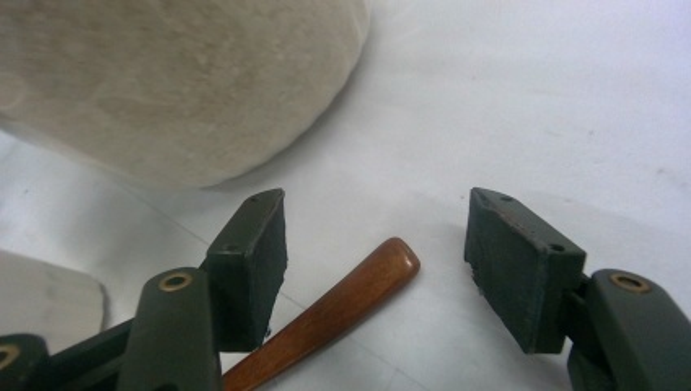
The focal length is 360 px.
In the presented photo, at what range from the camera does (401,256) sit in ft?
0.387

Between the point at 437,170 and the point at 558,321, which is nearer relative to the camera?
the point at 558,321

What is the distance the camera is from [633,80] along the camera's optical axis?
11.8 centimetres

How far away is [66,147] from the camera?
0.408 feet

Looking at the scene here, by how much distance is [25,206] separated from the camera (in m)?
0.261

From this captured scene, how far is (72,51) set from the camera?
0.299 feet

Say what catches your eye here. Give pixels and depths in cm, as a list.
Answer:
- handle [343,307]: 11.8 cm

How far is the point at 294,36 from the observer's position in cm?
11.9

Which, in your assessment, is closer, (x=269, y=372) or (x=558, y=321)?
(x=558, y=321)

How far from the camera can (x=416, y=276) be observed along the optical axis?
0.119 metres

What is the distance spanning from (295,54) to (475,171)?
7.6 centimetres

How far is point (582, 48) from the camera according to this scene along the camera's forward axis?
131mm

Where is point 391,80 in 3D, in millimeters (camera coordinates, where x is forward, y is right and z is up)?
(164, 22, 53)

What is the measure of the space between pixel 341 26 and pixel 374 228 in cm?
7.9

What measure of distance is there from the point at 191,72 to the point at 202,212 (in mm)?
87

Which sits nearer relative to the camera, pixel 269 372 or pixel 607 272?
pixel 607 272

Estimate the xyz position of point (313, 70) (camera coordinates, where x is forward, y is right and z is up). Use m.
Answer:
(0.133, -0.012, 0.047)

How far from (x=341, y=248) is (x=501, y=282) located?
6.7 centimetres
